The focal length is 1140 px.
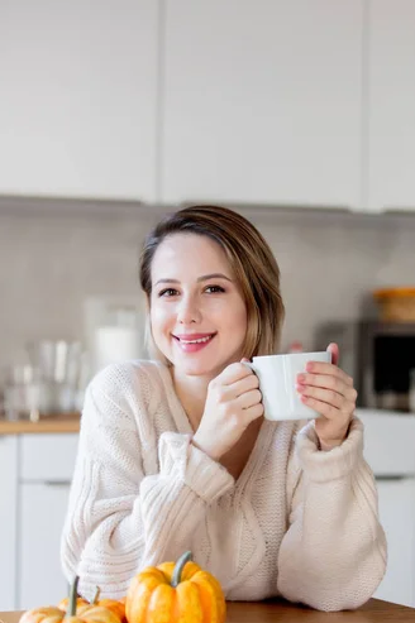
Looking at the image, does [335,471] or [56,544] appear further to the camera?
[56,544]

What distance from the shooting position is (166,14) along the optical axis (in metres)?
3.39

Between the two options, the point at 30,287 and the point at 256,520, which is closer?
the point at 256,520

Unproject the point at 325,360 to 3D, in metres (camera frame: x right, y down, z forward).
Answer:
(0.14, 0.06, 1.35)

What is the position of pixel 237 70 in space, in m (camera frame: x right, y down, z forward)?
(0.09, -0.73, 3.44)

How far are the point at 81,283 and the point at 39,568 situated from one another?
1.01 meters

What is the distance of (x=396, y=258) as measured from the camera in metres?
3.90

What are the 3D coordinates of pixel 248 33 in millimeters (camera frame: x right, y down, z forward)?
(124, -842, 3453)

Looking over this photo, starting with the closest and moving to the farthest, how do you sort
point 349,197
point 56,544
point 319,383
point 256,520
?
point 319,383, point 256,520, point 56,544, point 349,197

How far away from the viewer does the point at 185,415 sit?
1787 mm

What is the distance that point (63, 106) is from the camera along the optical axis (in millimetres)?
3307

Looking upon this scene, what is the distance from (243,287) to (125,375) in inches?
9.1

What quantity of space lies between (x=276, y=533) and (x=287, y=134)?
2057 millimetres

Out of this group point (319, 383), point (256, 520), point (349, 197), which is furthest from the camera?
point (349, 197)

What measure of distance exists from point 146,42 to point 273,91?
42cm

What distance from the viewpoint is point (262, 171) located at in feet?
11.3

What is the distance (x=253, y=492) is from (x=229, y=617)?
1.03 feet

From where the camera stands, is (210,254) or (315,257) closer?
(210,254)

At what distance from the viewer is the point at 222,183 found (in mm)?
3413

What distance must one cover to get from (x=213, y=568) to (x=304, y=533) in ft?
0.45

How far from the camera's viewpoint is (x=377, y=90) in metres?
3.57

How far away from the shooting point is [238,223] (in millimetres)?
1792

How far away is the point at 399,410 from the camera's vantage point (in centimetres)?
357
